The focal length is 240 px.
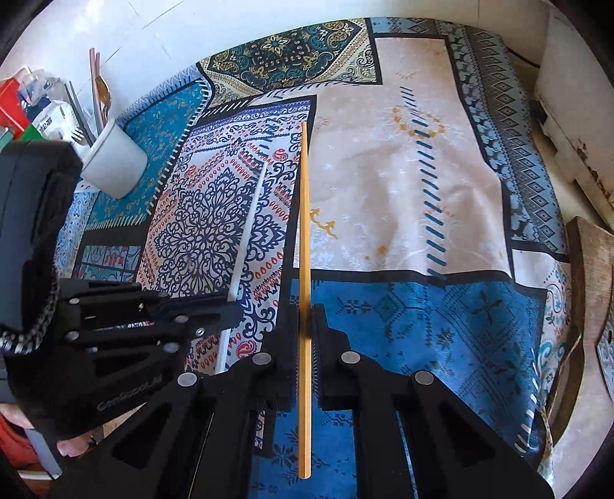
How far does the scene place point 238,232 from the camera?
18.1 cm

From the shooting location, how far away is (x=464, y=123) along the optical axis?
165mm

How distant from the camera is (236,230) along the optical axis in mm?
182

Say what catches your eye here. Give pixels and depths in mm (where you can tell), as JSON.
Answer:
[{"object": "yellow wooden chopstick", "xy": [304, 215]}, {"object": "white chopstick", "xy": [250, 223], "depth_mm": 182}, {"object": "patchwork tablecloth", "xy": [403, 192], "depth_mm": 157}, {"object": "wooden board", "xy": [591, 288]}, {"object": "white utensil cup", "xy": [115, 161], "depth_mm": 220}]

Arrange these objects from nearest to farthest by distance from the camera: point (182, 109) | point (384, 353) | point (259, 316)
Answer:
point (384, 353) → point (259, 316) → point (182, 109)

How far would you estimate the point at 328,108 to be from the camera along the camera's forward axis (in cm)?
20.7

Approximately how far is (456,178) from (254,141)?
190mm

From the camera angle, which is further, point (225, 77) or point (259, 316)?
point (225, 77)

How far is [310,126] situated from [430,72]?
0.549 ft

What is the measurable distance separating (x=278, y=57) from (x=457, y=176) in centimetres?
26.3

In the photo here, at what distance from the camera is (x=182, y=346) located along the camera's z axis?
95mm

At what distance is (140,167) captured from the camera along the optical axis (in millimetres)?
261

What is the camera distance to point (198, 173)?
22.3 centimetres

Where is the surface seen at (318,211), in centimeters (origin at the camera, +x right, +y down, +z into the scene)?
(1.3, -3.1, 16.9)

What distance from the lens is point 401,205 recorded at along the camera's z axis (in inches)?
6.06

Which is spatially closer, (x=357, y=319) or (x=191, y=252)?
(x=357, y=319)

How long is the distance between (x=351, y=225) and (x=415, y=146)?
93mm

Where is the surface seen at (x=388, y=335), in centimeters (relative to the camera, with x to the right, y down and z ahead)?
(5.3, 4.9, 12.9)
